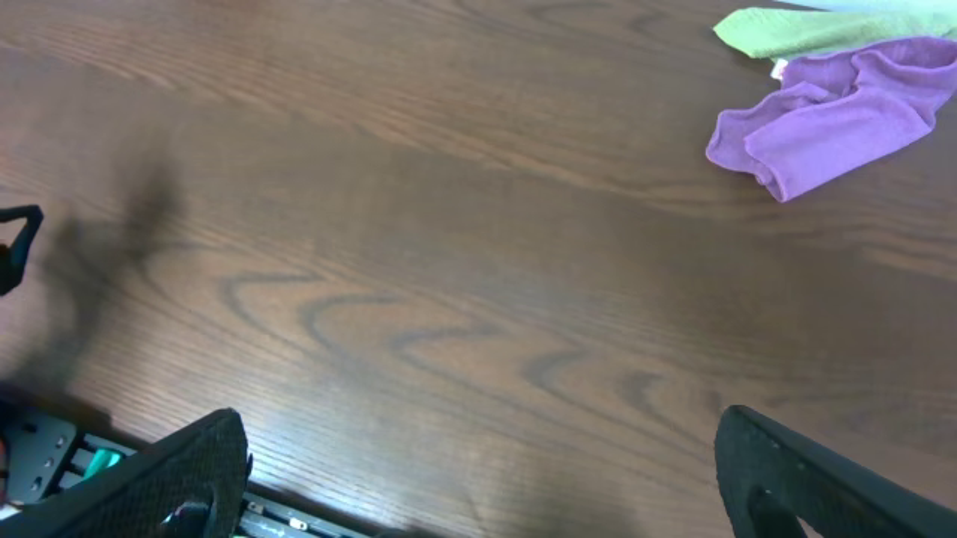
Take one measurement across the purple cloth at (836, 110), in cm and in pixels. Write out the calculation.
True size ~ 13.2 cm
Endpoints: (812, 57), (861, 164)
Apparent size = sqrt((861 - 812)**2 + (164 - 57)**2) = 118 px
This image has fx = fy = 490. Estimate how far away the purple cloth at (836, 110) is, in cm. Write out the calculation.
Distance from the camera = focal length * true size / apparent size = 490 * 13.2 / 118 = 54.8 cm
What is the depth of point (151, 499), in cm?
6.9
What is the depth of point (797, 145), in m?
0.522
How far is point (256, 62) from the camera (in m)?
0.616
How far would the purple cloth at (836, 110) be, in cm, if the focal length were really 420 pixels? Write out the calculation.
Distance from the camera = focal length * true size / apparent size = 420 * 13.2 / 118 = 47.0 cm
